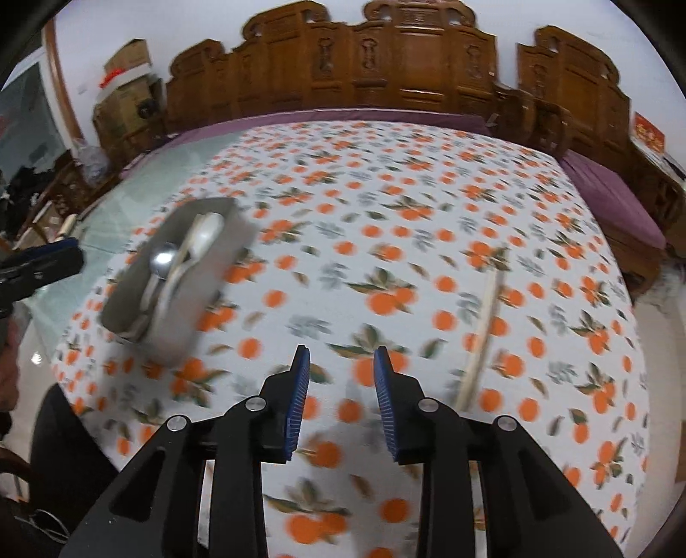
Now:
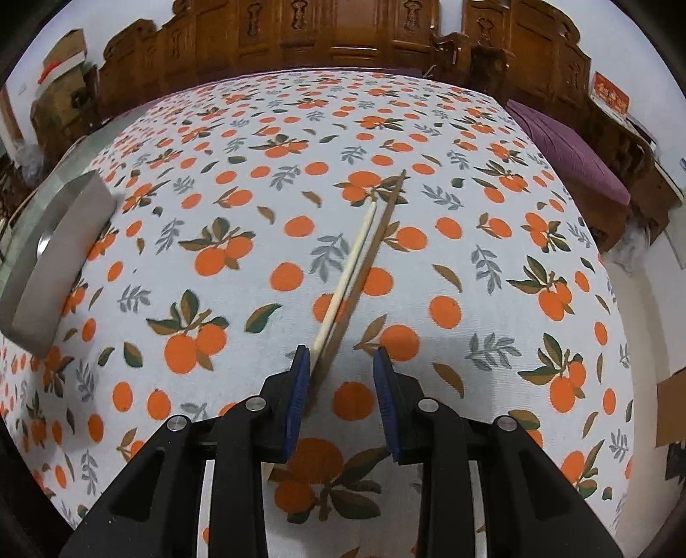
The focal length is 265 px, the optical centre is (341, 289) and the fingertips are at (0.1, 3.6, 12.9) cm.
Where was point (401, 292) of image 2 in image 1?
[513, 334]
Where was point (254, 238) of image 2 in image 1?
[417, 290]
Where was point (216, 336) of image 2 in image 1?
[399, 360]
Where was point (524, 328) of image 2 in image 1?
[579, 359]
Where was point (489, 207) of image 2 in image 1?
[560, 274]
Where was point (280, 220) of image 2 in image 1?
[431, 277]
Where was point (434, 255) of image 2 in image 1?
[529, 310]
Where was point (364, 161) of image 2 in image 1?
[477, 232]
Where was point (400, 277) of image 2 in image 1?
[511, 325]
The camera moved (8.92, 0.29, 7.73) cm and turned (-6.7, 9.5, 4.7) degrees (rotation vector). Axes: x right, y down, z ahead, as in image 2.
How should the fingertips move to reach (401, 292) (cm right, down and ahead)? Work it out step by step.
Same point in image 1: (513, 334)
Lens distortion: too large to triangulate
Depth ≈ 15.5 cm
Right of the camera = (x − centre x) × depth / focal length = (401 − 341) × 15.5 / 265 = 3.5 cm
Down from the camera = (y − centre y) × depth / focal length = (292 − 289) × 15.5 / 265 = 0.2 cm
From the fingertips = (right, down, depth) − fingertips = (3.5, 0.2, 15.5) − (0.1, 3.6, 12.9) = (3.4, -3.4, 2.6) cm
Between the fingers? no
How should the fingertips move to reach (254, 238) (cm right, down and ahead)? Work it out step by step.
Same point in image 1: (417, 290)
Lens distortion: small
Corrected for the turn = (417, 290) rotated by (6.7, -9.5, -4.7) degrees = (370, 255)
Shift in x = 370 − 254 = 116 px
Pixels from centre = 370 − 341 = 29 px
Depth = (focal length × move right − pixels from centre × move ahead) / shift = (265 × 8.92 − 29 × 7.73) / 116 = (2363.8 − 224.17) / 116 = 2139.63 / 116 = 18.4 cm
Right of the camera ≈ -6.4 cm
Down from the camera ≈ -3.7 cm
From the fingertips = (right, down, depth) − fingertips = (-6.4, -3.7, 18.4) − (0.1, 3.6, 12.9) = (-6.5, -7.3, 5.5) cm
Between the fingers? no
